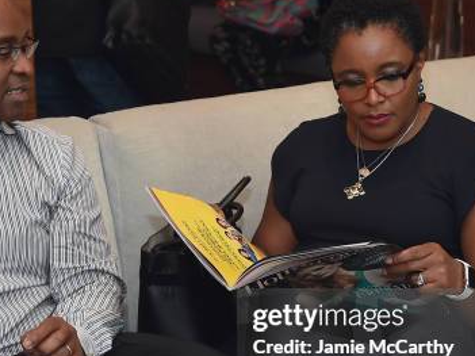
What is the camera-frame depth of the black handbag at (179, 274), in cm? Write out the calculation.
Edge pixels: (246, 175), (229, 354)
Physical size parallel to the image plane ≈ 33.8 cm
Apparent size = √((246 − 229)² + (354 − 175)²) = 180 px
Focal length ≈ 1220 px
Distance = focal length × physical size ÷ apparent size = 1220 × 33.8 ÷ 180 = 229.1 cm
